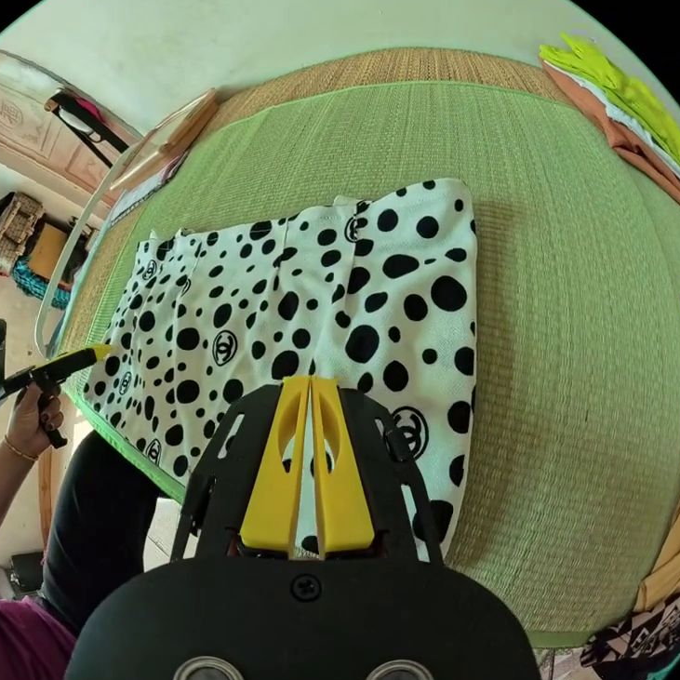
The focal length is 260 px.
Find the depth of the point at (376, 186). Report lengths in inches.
11.4 in

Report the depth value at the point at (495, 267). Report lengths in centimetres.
21.8 cm

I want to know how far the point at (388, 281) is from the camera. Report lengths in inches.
8.5 in

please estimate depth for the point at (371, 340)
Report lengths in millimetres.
197 mm

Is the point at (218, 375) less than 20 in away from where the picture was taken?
Yes

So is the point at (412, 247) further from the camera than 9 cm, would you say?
Yes

